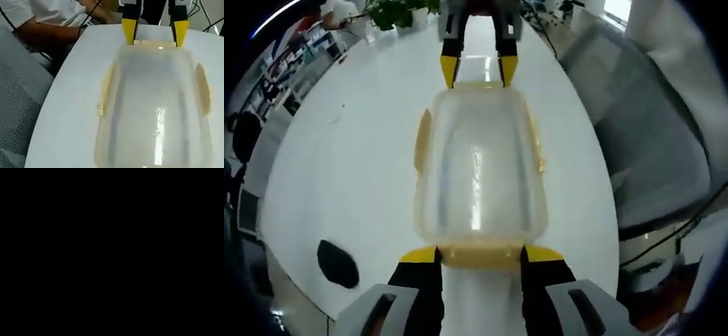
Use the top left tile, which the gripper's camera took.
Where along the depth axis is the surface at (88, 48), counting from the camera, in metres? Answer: 0.357 m.
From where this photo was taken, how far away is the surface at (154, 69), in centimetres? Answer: 22.0 cm.
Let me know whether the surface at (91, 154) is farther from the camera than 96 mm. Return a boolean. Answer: True
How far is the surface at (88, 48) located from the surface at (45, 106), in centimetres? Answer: 16.8 cm.
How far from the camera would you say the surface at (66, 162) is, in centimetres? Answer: 19.4 cm.
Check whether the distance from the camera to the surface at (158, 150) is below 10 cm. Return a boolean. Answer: False
